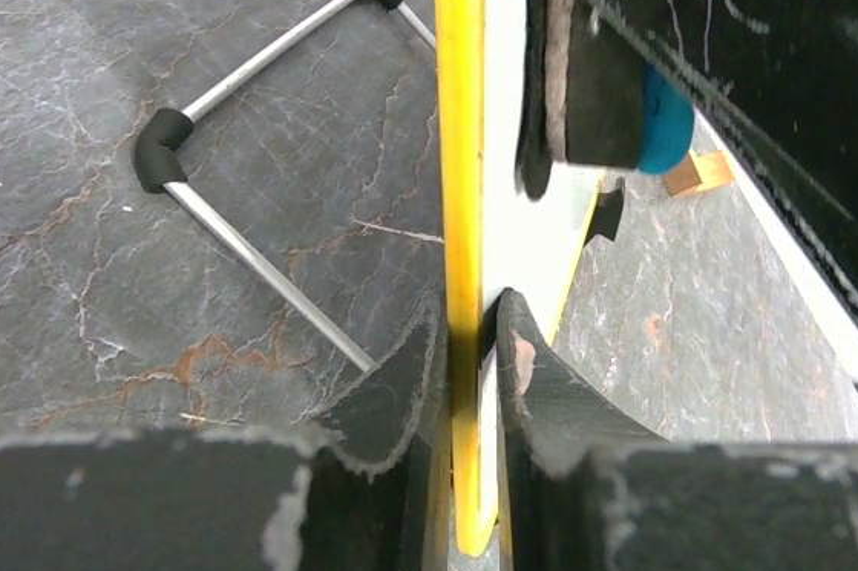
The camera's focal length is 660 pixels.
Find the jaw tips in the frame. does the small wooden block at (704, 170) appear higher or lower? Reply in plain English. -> In the frame, the small wooden block at (704, 170) appears higher than the jaw tips.
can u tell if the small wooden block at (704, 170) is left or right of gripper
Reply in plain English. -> For alignment with the small wooden block at (704, 170), the direction of travel is right.
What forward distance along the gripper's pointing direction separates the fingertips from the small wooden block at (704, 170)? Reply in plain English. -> The along-axis distance from the fingertips to the small wooden block at (704, 170) works out to 0.242 meters.
